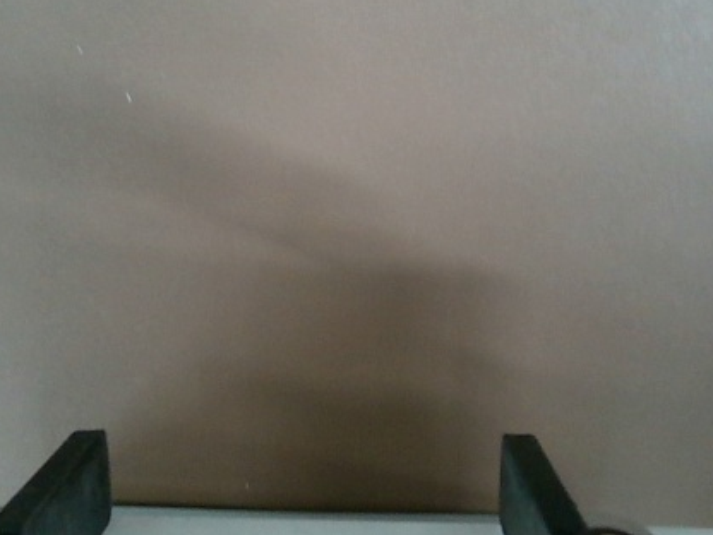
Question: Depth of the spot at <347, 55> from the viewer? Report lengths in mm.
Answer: 253 millimeters

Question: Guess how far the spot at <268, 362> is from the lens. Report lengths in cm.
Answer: 31.5 centimeters

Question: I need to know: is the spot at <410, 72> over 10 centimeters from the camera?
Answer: yes

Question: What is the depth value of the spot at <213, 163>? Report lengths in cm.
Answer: 27.3 centimeters

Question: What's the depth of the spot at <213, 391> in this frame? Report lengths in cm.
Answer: 32.3 centimeters

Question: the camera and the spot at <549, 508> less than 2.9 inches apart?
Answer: no

